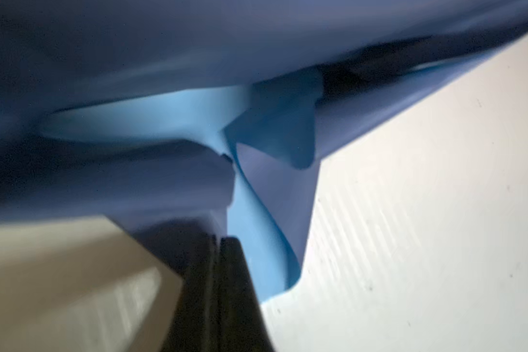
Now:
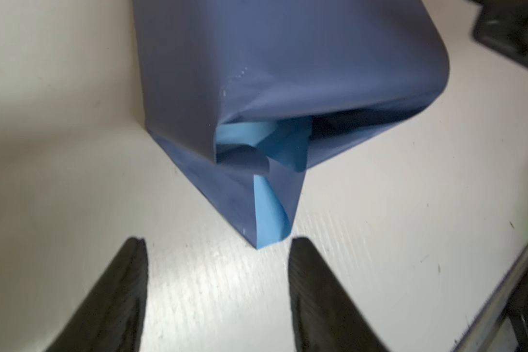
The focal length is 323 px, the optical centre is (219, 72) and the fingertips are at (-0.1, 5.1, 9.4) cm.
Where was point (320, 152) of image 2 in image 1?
[341, 124]
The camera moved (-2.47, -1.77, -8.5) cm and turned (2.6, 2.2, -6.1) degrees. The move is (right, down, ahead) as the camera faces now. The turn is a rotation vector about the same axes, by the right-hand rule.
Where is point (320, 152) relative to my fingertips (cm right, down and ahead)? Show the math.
Same point in image 1: (341, 124)
Lens distortion: small
With the camera's turn undone = (341, 124) rotated by (-2.6, -2.2, 6.1) degrees = (321, 150)
Shift in y = 150 − 152 = -2 px, too small to triangulate
Depth by eye ≈ 18.6 cm
Right of the camera ≈ 5.8 cm
Down from the camera ≈ 4.3 cm
Offset = (right, down, depth) − fingertips = (5.8, 4.3, 18.6) − (-0.1, 5.1, 9.4) = (5.9, -0.8, 9.2) cm
If I closed now, would that point be between the fingertips? no
